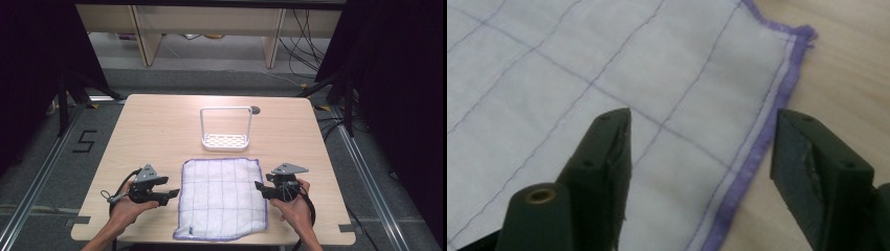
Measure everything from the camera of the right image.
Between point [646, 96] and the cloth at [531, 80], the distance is 6.4 cm.
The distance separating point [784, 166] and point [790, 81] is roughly 8.5 cm.
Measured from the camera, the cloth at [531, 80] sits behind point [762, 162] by 3.5 cm.
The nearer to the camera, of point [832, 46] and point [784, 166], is point [784, 166].
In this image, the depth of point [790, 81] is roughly 16.7 cm.
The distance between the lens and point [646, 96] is 17.2 cm.
